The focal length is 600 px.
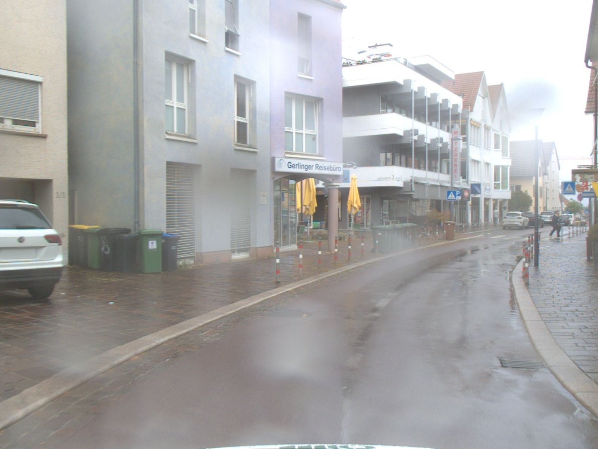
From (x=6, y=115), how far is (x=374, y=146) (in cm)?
3254

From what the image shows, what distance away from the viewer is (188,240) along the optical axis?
17.5 metres

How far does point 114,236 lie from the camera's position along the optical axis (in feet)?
50.6

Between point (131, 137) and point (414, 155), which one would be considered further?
point (414, 155)

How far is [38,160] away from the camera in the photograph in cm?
1559

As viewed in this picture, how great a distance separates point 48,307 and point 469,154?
5149 centimetres

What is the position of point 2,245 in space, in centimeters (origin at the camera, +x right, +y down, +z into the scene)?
(-451, 31, 918)

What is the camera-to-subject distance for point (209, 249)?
17920 millimetres

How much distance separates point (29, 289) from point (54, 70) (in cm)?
838

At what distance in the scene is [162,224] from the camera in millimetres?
16131

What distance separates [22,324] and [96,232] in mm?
6676

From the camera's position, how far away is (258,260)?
65.8ft

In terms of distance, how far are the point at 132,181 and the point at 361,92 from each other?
31775 millimetres

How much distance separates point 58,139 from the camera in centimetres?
1608

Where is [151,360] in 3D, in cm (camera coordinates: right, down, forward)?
(-161, 141, 658)

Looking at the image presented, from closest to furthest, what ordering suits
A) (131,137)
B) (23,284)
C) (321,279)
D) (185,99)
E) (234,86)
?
(23,284)
(321,279)
(131,137)
(185,99)
(234,86)

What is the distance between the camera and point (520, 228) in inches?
2108

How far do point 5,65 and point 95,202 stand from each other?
4.07m

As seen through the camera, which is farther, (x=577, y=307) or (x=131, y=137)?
(x=131, y=137)

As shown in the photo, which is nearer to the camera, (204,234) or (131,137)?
(131,137)

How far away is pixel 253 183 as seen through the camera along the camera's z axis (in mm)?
20356

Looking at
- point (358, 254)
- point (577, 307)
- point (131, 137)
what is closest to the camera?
point (577, 307)

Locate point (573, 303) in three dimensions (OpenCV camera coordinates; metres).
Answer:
(5.00, 1.37, 11.04)
